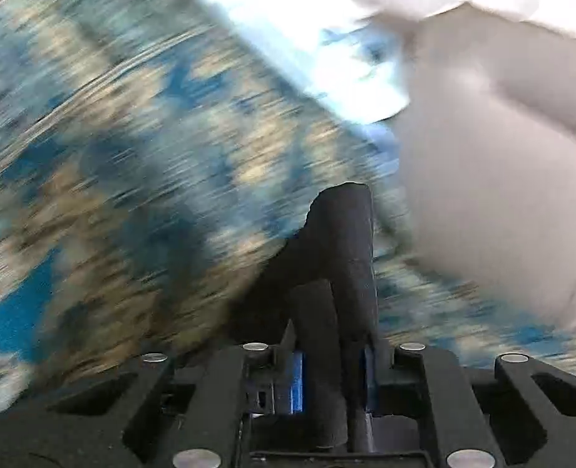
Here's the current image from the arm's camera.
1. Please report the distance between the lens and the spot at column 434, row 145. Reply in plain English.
The distance between the lens and the spot at column 434, row 145 is 52.7 cm.
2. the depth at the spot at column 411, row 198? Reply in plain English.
The distance from the camera to the spot at column 411, row 198 is 52.9 cm.
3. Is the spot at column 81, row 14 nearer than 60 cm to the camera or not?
Yep
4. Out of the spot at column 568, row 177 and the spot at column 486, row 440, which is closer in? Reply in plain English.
Between the spot at column 568, row 177 and the spot at column 486, row 440, the one that comes first in depth is the spot at column 486, row 440.
